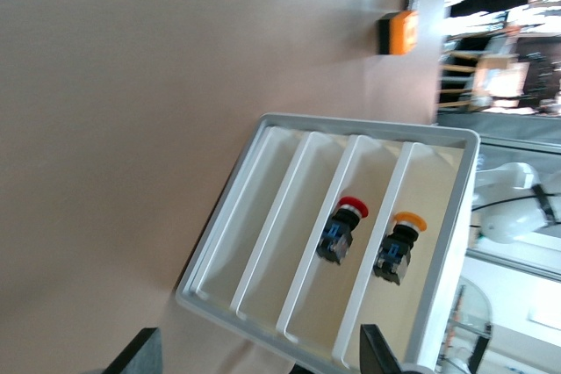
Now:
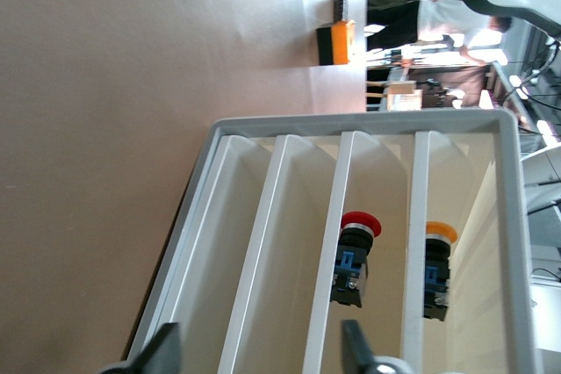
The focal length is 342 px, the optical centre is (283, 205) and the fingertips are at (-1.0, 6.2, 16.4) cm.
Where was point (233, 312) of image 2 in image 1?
[252, 254]
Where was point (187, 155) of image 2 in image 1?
[239, 137]
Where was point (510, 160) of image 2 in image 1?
[463, 173]
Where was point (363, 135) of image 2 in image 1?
[367, 139]
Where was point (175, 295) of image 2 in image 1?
[219, 234]
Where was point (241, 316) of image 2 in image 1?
[257, 256]
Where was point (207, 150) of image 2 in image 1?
[253, 137]
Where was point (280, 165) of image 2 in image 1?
[302, 154]
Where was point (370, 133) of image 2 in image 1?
[373, 137]
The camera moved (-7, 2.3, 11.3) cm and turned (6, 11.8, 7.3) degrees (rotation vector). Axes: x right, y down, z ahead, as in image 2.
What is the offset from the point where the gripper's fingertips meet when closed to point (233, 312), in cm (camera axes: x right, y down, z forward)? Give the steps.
Same point in image 1: (252, 254)
Lens distortion: small
With the camera's turn undone = (252, 254) rotated by (-6, -11.8, -7.3) degrees = (187, 302)
Parallax in x = 187 − 233 = -46 px
Pixels from centre = 187 − 283 = -96 px
Depth = (focal length × move right − pixels from centre × move ahead) ÷ parallax = (342 × (-7) − (-96) × 11.3) ÷ (-46) = (-2394 − (-1084.8)) ÷ (-46) = -1309.2 ÷ (-46) = 28.5 cm
Right of the camera = (x − centre x) × depth ÷ focal length = (233 − 283) × 28.5 ÷ 342 = -4.2 cm
Down from the camera = (y − centre y) × depth ÷ focal length = (312 − 205) × 28.5 ÷ 342 = 8.9 cm
Offset = (right, down, depth) − fingertips = (-4.2, 8.9, 28.5) − (-1.0, 6.2, 16.4) = (-3.2, 2.7, 12.1) cm
Between the fingers? no
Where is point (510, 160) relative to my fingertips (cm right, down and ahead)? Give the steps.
Same point in image 1: (463, 173)
Lens distortion: small
With the camera's turn undone = (463, 173) rotated by (-6, -11.8, -7.3) degrees = (377, 194)
Parallax in x = 377 − 510 = -133 px
Pixels from centre = 377 − 283 = 94 px
Depth = (focal length × move right − pixels from centre × move ahead) ÷ parallax = (342 × (-7) − 94 × 11.3) ÷ (-133) = (-2394 − 1062.2) ÷ (-133) = -3456.2 ÷ (-133) = 26.0 cm
Right of the camera ≈ 17.5 cm
Down from the camera ≈ -3.5 cm
Offset = (right, down, depth) − fingertips = (17.5, -3.5, 26.0) − (-1.0, 6.2, 16.4) = (18.5, -9.7, 9.6) cm
Between the fingers? no
